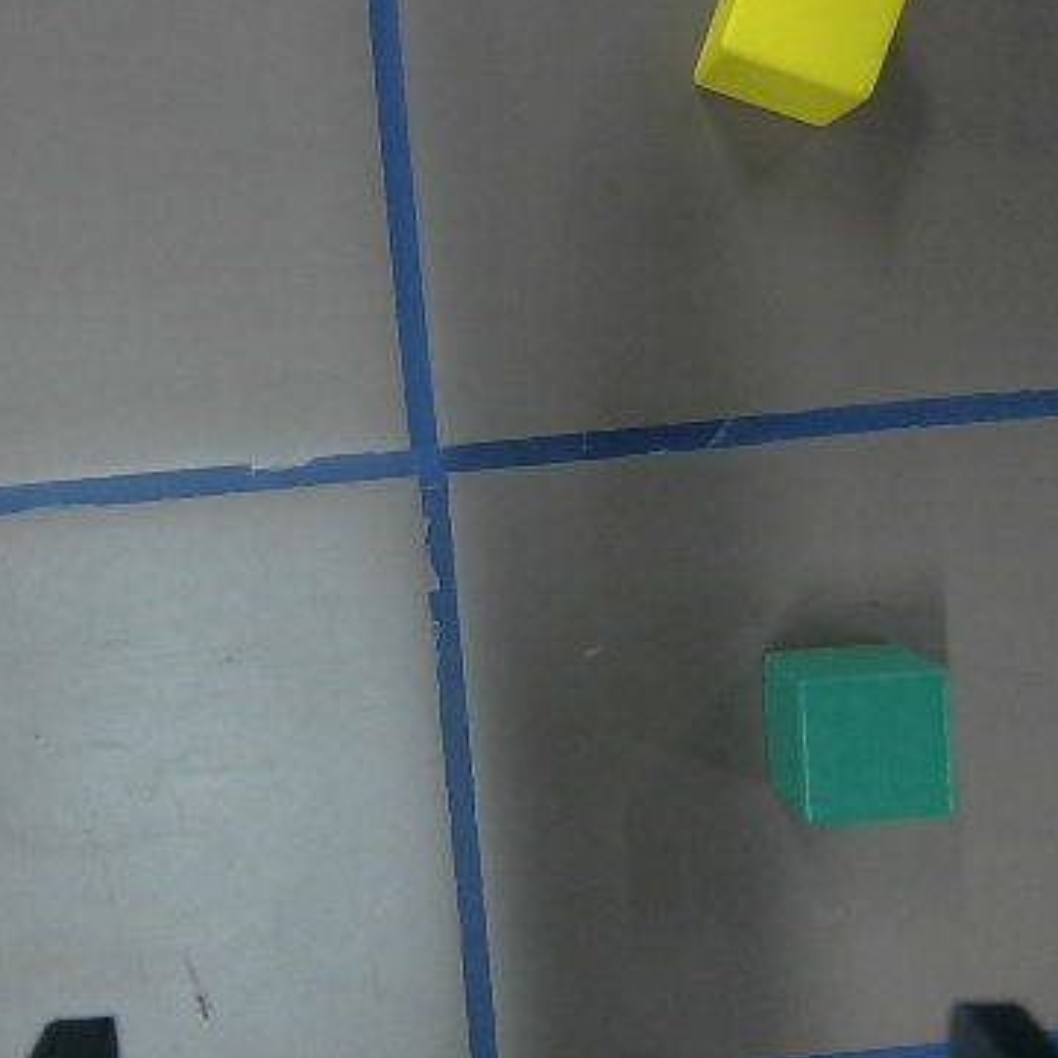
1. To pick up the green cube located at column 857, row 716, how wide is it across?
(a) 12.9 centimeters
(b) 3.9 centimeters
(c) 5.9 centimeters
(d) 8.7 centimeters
(c)
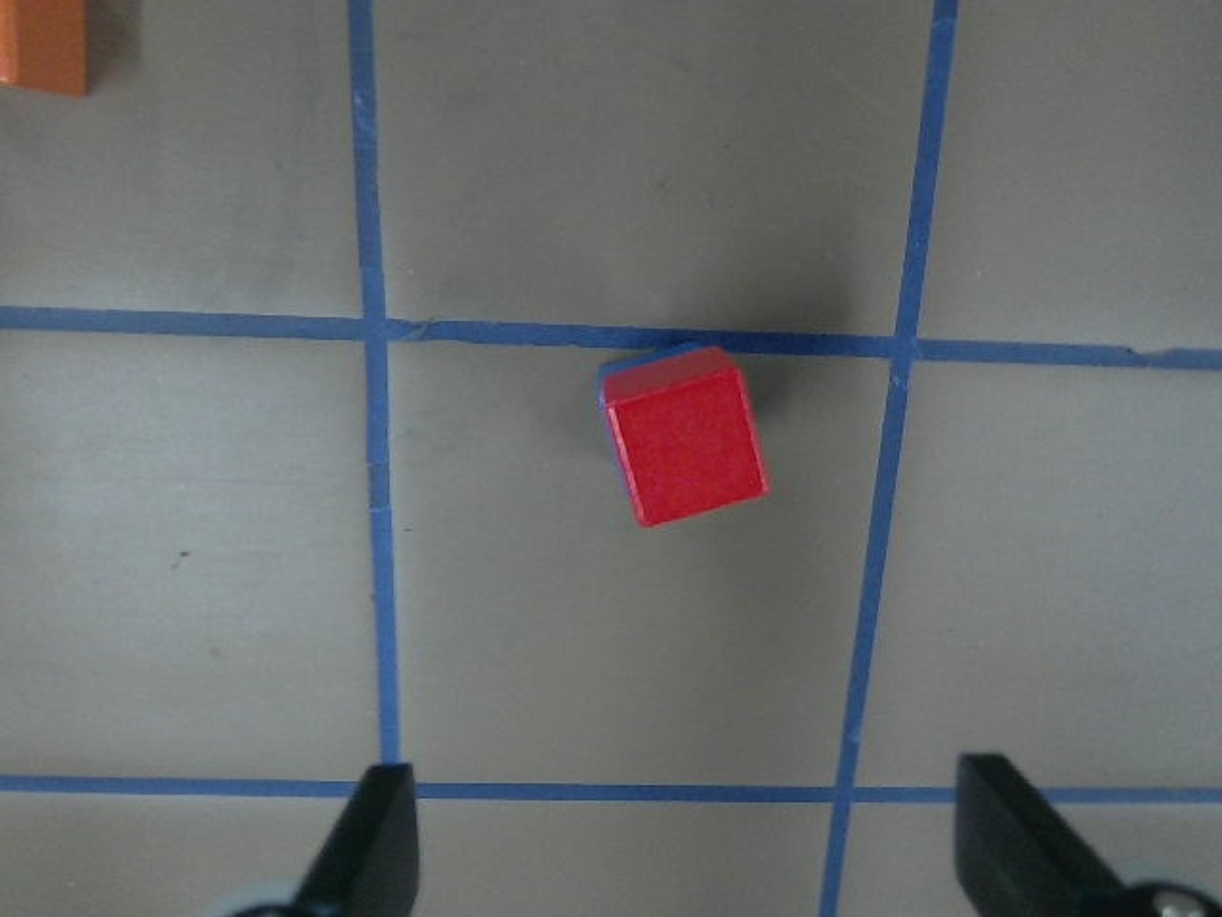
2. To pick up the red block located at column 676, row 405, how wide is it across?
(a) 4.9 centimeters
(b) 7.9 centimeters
(a)
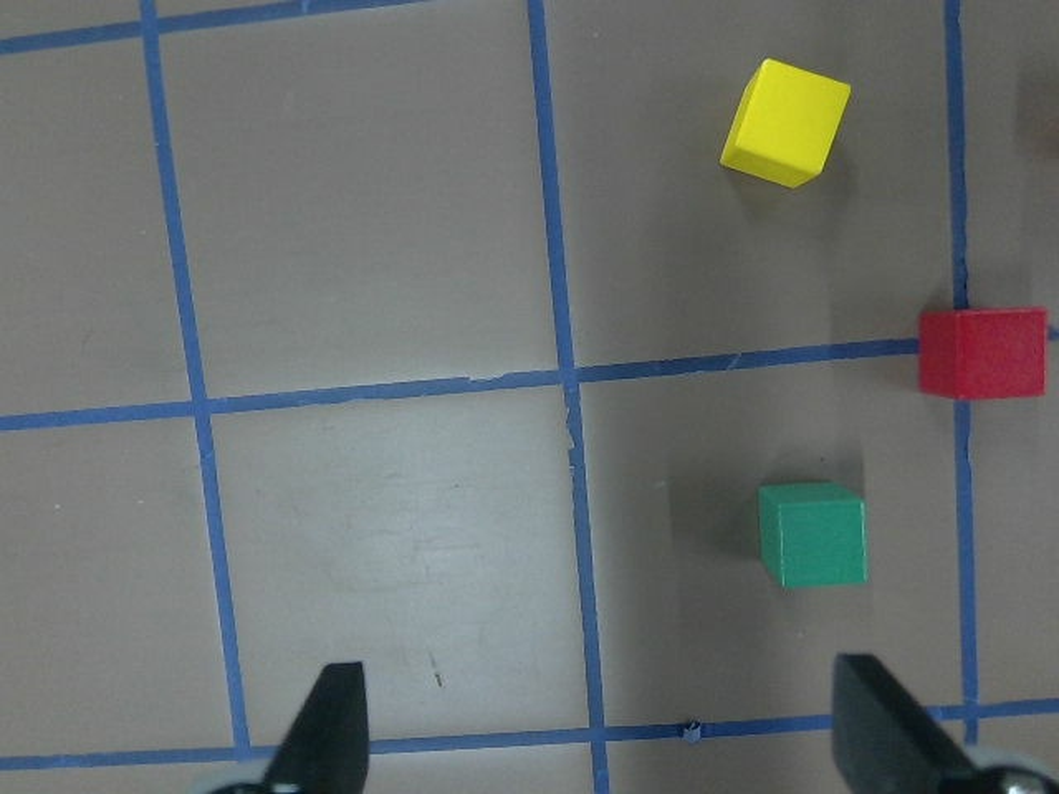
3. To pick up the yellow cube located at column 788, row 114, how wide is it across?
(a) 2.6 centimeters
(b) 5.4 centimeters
(b)
